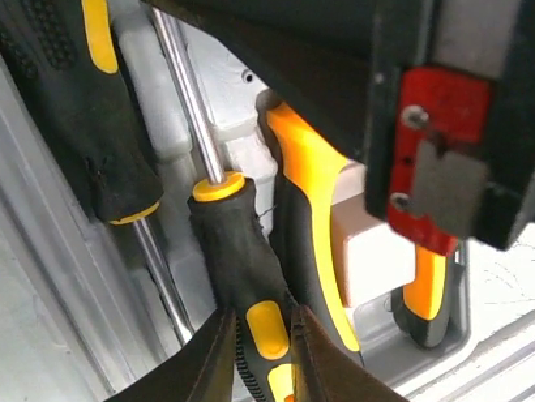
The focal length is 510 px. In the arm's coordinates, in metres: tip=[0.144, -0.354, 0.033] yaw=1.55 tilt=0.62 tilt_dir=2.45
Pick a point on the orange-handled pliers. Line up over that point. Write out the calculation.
Orange-handled pliers: at (312, 234)
Going straight down, the gripper lands at: (259, 316)
Gap right in the image ≈ 0.013 m
Gap up in the image ≈ 0.025 m
Image right, in the arm's axes = (cos(yaw), sin(yaw)) = (cos(1.55), sin(1.55)) = (0.021, 1.000)
Image up, in the arm's axes = (-sin(yaw), cos(yaw)) = (-1.000, 0.021)
Move = gap right * image right + gap up * image up = 0.013 * (0.021, 1.000) + 0.025 * (-1.000, 0.021) = (-0.025, 0.014) m
New position = tip + move = (0.144, -0.354) + (-0.025, 0.014) = (0.119, -0.340) m
Length of the move = sqrt((-0.025)^2 + 0.014^2) = 0.029 m
Already lined up (within 0.02 m)? 0.029 >= 0.02, so no
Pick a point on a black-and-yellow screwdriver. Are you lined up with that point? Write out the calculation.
Black-and-yellow screwdriver: at (238, 240)
Going straight down, the gripper lands at: (259, 316)
Gap right in the image ≈ -0.007 m
Gap up in the image ≈ 0.026 m
Image right, in the arm's axes = (cos(yaw), sin(yaw)) = (cos(1.55), sin(1.55)) = (0.021, 1.000)
Image up, in the arm's axes = (-sin(yaw), cos(yaw)) = (-1.000, 0.021)
Move = gap right * image right + gap up * image up = -0.007 * (0.021, 1.000) + 0.026 * (-1.000, 0.021) = (-0.026, -0.006) m
New position = tip + move = (0.144, -0.354) + (-0.026, -0.006) = (0.118, -0.360) m
Length of the move = sqrt((-0.026)^2 + (-0.006)^2) = 0.027 m
Lined up (within 0.02 m)? 0.027 >= 0.02, so no
